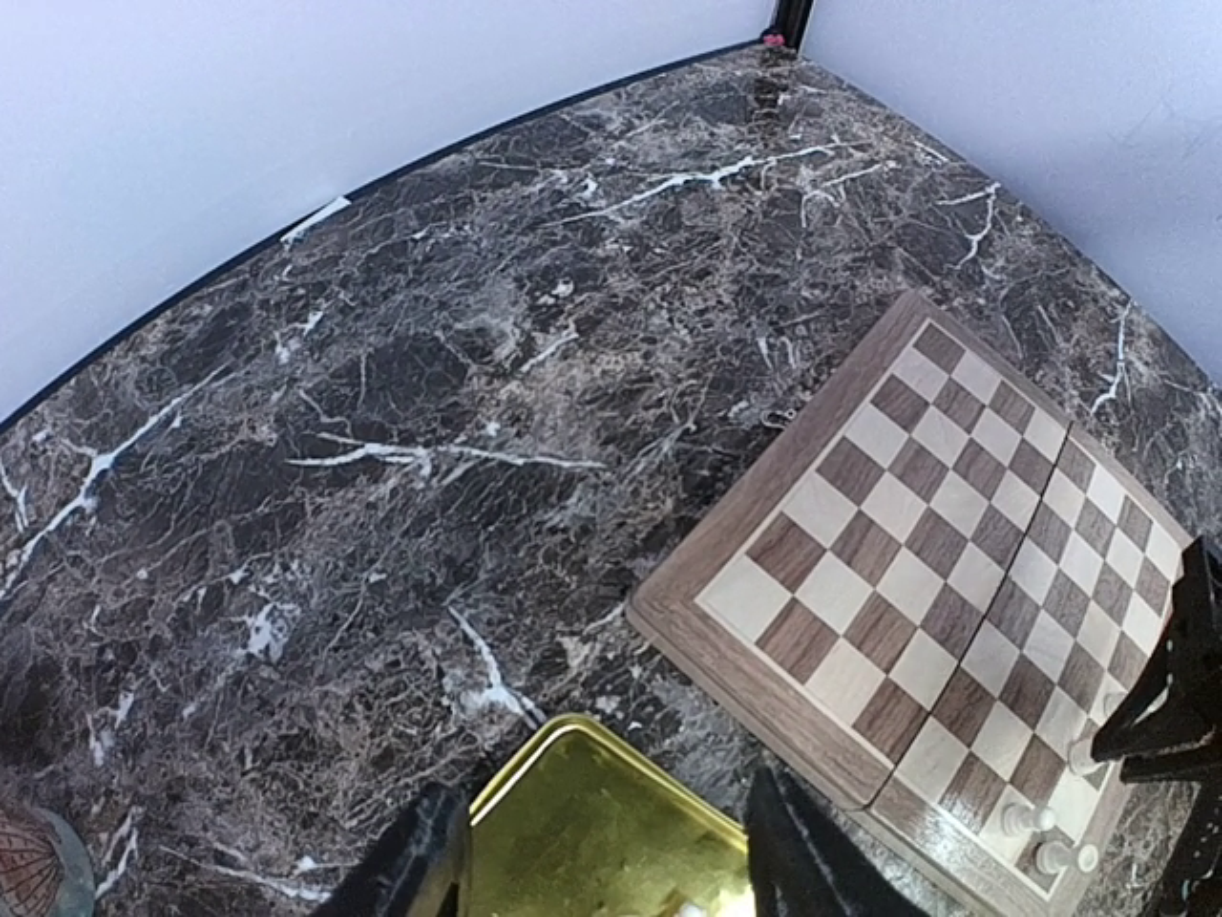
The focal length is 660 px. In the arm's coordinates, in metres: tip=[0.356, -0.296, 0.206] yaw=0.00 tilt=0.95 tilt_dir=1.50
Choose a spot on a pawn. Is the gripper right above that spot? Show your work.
Pawn: pixel (1020, 820)
Going straight down, the gripper lands at: (568, 810)
Offset right in the image: about 0.204 m
Offset up in the image: about -0.030 m
Image right, in the arm's axes = (cos(yaw), sin(yaw)) = (cos(0.00), sin(0.00)) = (1.000, 0.000)
Image up, in the arm's axes = (-sin(yaw), cos(yaw)) = (0.000, 1.000)
Move = offset right * image right + offset up * image up = 0.204 * (1.000, 0.000) + (-0.030) * (0.000, 1.000) = (0.204, -0.030) m
New position = tip + move = (0.356, -0.296) + (0.204, -0.030) = (0.560, -0.326) m
Distance to move = sqrt(0.204^2 + (-0.030)^2) = 0.206 m
Lined up (within 0.02 m)? 0.206 >= 0.02, so no
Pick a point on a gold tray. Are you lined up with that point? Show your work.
Gold tray: pixel (583, 831)
Going straight down, the gripper lands at: (568, 810)
Offset right in the image: about 0.006 m
Offset up in the image: about -0.010 m
Image right, in the arm's axes = (cos(yaw), sin(yaw)) = (cos(0.00), sin(0.00)) = (1.000, 0.000)
Image up, in the arm's axes = (-sin(yaw), cos(yaw)) = (0.000, 1.000)
Move = offset right * image right + offset up * image up = 0.006 * (1.000, 0.000) + (-0.010) * (0.000, 1.000) = (0.006, -0.010) m
New position = tip + move = (0.356, -0.296) + (0.006, -0.010) = (0.362, -0.306) m
Distance to move = sqrt(0.006^2 + (-0.010)^2) = 0.012 m
Lined up (within 0.02 m)? 0.012 < 0.02, so yes
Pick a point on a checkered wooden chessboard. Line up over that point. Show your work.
Checkered wooden chessboard: pixel (923, 597)
Going straight down, the gripper lands at: (568, 810)
Offset right in the image: about 0.171 m
Offset up in the image: about 0.087 m
Image right, in the arm's axes = (cos(yaw), sin(yaw)) = (cos(0.00), sin(0.00)) = (1.000, 0.000)
Image up, in the arm's axes = (-sin(yaw), cos(yaw)) = (0.000, 1.000)
Move = offset right * image right + offset up * image up = 0.171 * (1.000, 0.000) + 0.087 * (0.000, 1.000) = (0.171, 0.087) m
New position = tip + move = (0.356, -0.296) + (0.171, 0.087) = (0.527, -0.209) m
Distance to move = sqrt(0.171^2 + 0.087^2) = 0.192 m
Lined up before the move (within 0.02 m)? 0.192 >= 0.02, so no
